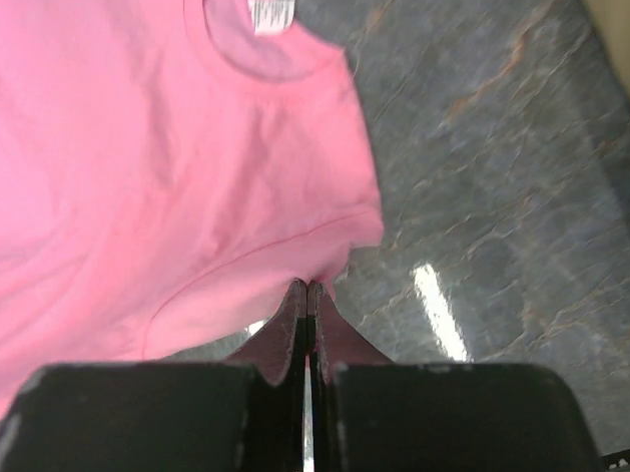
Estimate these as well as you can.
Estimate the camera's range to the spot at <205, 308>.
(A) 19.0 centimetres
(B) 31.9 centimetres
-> B
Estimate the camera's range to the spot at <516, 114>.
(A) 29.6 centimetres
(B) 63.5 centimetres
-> A
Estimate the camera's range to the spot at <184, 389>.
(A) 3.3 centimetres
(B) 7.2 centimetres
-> A
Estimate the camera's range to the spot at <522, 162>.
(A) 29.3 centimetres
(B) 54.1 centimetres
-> A
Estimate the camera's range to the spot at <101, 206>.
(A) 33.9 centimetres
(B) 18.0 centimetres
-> A
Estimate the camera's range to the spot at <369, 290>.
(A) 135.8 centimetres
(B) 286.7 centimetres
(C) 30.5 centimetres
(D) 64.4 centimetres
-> C
